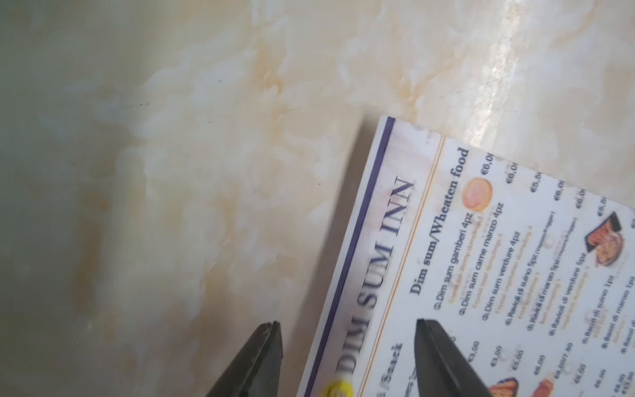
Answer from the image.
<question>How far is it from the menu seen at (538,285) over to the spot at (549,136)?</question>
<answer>Somewhere around 6.3 cm.</answer>
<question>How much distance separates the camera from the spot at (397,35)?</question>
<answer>Roughly 10.8 cm.</answer>
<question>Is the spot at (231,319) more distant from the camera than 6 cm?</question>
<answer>yep</answer>
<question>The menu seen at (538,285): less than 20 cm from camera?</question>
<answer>yep</answer>
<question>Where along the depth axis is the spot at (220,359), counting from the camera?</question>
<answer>Roughly 13.5 cm.</answer>
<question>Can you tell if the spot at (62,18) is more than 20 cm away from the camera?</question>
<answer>nope</answer>
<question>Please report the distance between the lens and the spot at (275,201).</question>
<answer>Looks like 12.0 cm.</answer>
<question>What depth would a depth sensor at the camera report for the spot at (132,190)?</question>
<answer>The camera is 11.9 cm from the spot at (132,190).</answer>
